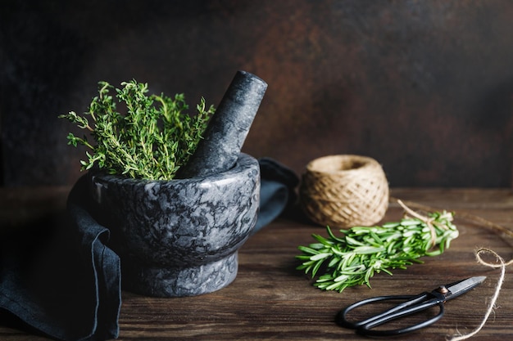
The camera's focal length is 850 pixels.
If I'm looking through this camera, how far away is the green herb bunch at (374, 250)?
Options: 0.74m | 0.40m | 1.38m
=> 0.74m
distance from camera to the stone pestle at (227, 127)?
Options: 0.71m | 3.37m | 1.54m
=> 0.71m
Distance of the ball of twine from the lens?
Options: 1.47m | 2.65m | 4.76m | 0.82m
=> 0.82m
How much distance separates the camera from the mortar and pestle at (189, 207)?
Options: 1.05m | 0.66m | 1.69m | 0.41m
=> 0.66m
